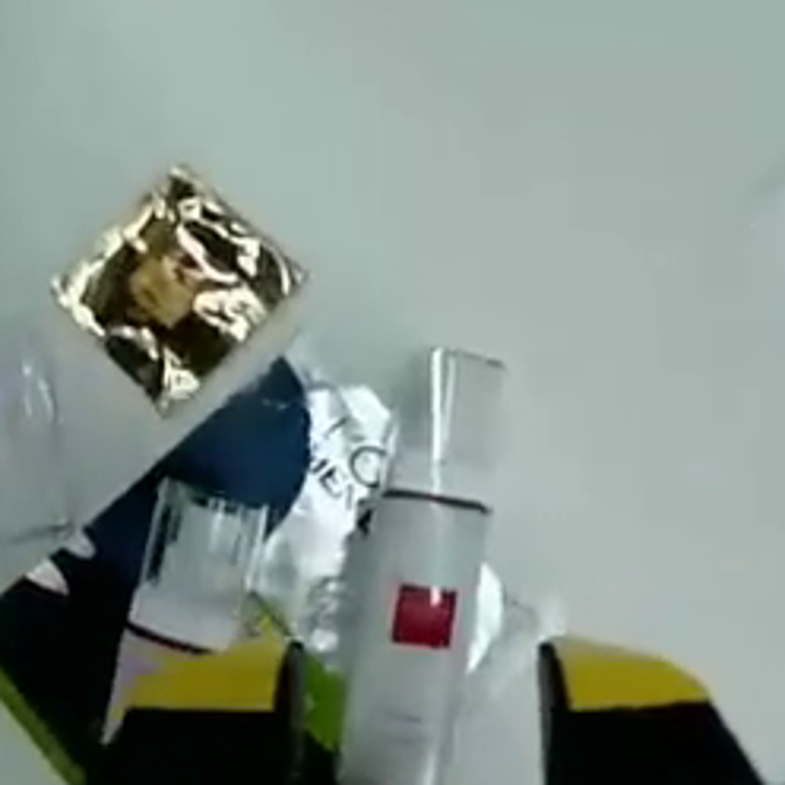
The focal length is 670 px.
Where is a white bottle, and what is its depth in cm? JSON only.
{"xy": [413, 577], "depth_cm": 15.4}
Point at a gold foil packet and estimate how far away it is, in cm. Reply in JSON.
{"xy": [182, 280], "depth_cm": 20.3}
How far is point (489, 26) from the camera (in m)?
0.24
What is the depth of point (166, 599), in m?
0.15
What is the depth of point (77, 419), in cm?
18.8
